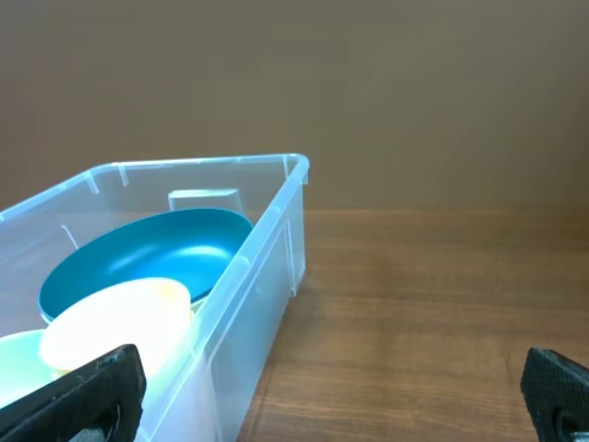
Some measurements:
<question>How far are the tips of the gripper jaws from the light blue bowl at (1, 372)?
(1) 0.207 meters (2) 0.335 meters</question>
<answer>(2)</answer>
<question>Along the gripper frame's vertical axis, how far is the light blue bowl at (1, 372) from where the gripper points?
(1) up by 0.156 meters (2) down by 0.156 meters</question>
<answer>(2)</answer>
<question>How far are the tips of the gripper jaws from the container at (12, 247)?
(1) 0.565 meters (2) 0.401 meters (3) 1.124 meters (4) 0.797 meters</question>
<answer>(2)</answer>
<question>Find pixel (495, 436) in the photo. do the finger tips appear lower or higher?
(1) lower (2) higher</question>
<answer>(2)</answer>
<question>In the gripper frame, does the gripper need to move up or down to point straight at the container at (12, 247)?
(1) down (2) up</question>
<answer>(1)</answer>
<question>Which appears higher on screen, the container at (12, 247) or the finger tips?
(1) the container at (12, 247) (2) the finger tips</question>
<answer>(1)</answer>
